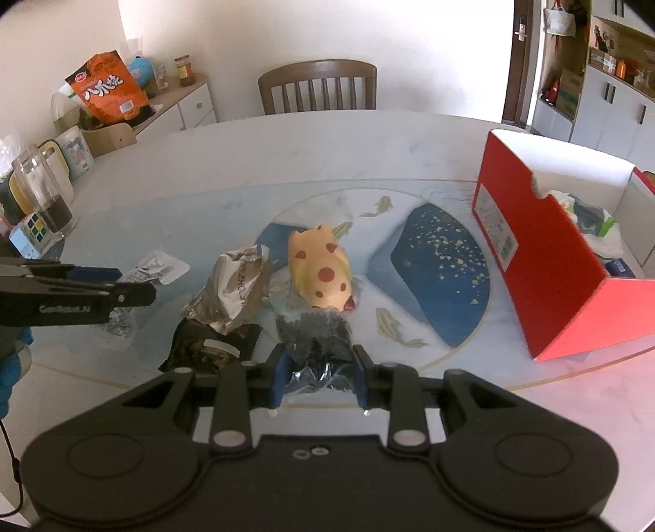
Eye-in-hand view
The direct distance between the red open box near (x=545, y=246) and the orange bag near (x=109, y=88) works out to 951 mm.
The direct distance between the wooden chair near (x=319, y=71) and the yellow spotted pig toy near (x=321, y=272) works out to 1076 mm.
The direct distance between the spot at pixel (x=292, y=364) and the dark crinkled packet near (x=315, y=348) works out to 13 mm.
The direct distance between the crumpled silver wrapper near (x=236, y=293) and the black snack pack near (x=207, y=348) works out to 47 mm.
The direct distance between the spot at pixel (x=223, y=343) and the spot at pixel (x=213, y=231) works out to 179 mm.
